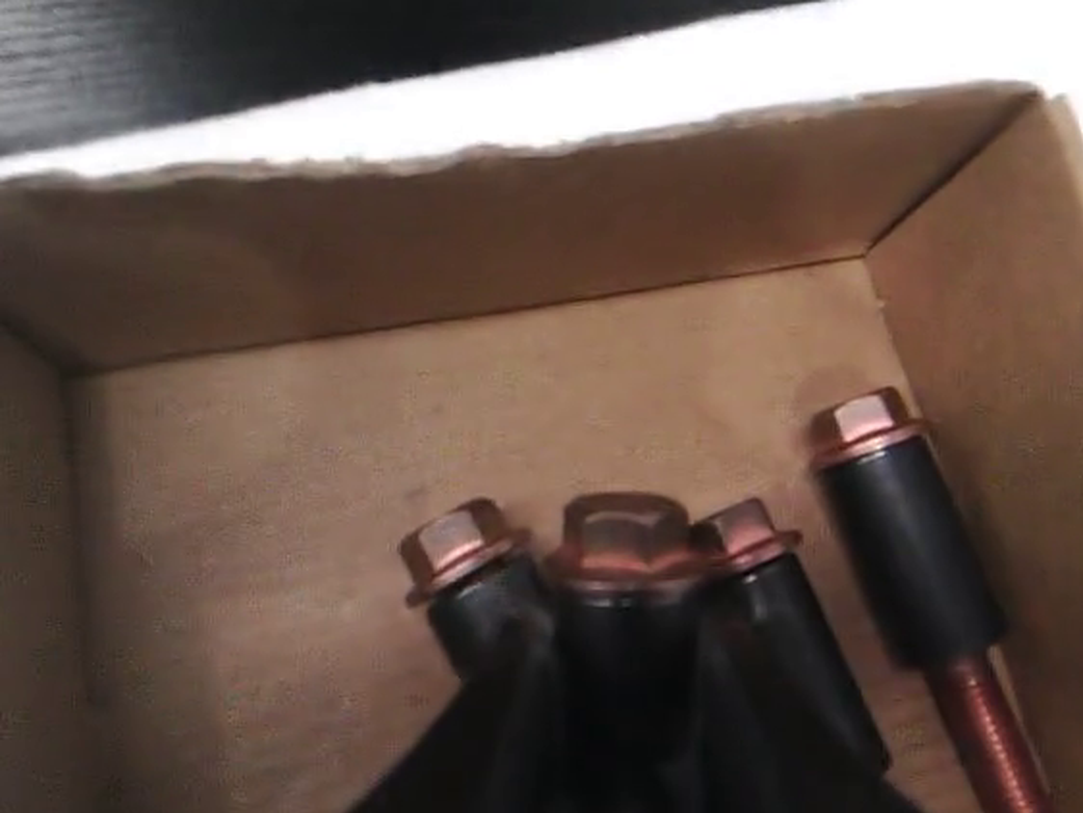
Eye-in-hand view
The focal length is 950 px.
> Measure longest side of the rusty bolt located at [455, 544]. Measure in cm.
Roughly 1.7 cm
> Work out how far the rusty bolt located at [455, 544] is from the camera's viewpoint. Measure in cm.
Roughly 14.5 cm
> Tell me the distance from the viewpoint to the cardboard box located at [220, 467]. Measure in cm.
Roughly 15.2 cm
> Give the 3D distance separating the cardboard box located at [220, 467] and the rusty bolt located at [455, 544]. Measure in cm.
Roughly 4.1 cm
